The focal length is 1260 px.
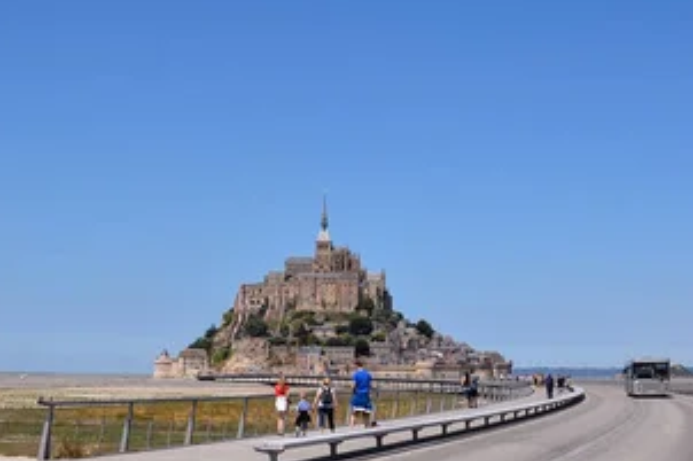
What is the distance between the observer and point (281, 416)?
26.4 m

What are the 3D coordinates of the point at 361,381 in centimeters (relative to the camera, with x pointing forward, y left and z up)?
(2789, -33, -339)

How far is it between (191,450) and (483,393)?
45.7 meters

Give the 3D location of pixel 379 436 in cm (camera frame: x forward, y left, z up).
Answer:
(2772, -74, -460)

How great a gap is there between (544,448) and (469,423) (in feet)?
33.9

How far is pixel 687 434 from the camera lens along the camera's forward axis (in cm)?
3528

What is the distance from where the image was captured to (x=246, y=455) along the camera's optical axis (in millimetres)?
23667

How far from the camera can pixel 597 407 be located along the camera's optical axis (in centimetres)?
5819

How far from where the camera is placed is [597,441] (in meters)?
32.0

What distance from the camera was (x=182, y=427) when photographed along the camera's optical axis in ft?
89.8

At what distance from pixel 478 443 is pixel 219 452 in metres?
8.52

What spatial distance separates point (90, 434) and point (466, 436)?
41.1 feet

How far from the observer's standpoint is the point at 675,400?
69.8 meters

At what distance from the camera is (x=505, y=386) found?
69.4m

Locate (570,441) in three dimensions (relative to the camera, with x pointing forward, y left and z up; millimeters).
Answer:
(31763, -5728, -5405)

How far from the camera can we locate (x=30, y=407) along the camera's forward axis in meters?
75.2
